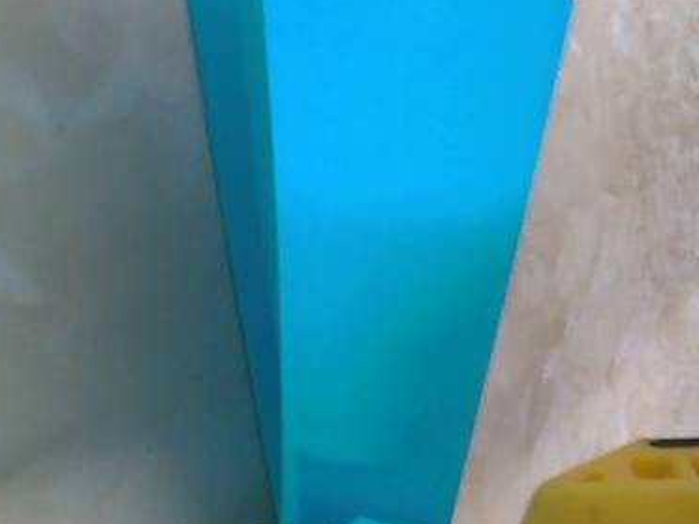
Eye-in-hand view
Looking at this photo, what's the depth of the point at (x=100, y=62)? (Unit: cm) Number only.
11.9

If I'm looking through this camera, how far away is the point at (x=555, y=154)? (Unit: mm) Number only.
256

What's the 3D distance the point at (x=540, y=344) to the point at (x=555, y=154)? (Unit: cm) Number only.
6.5

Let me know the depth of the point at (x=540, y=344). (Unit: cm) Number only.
24.1

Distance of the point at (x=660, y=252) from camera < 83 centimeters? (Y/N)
Y

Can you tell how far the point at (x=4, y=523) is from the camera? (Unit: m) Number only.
0.101

